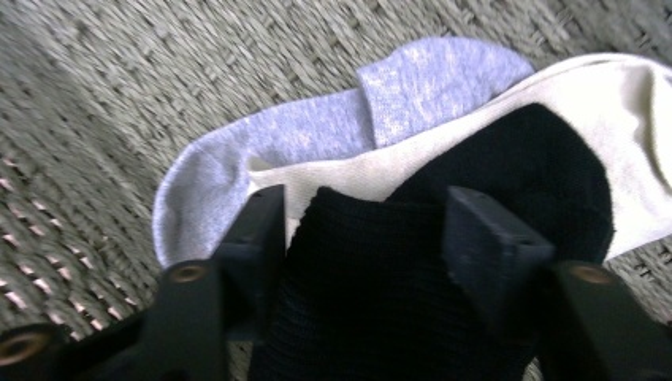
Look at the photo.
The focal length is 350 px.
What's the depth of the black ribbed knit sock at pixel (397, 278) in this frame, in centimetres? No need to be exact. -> 9
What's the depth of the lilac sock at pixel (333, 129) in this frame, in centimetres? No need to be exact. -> 13
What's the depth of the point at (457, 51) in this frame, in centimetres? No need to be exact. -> 12
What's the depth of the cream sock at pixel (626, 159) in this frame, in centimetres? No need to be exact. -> 12
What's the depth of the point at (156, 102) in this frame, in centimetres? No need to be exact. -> 14
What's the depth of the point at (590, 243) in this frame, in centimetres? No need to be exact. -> 9
